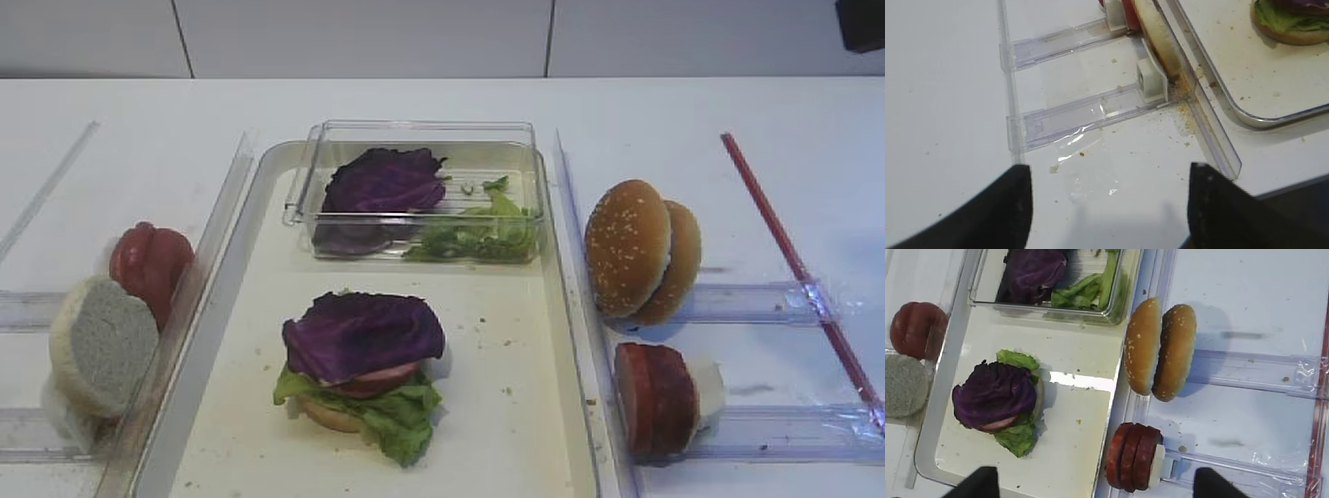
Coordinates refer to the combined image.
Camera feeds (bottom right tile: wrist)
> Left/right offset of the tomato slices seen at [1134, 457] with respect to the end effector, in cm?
3.6 cm to the right
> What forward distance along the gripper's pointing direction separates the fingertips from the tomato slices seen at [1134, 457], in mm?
182 mm
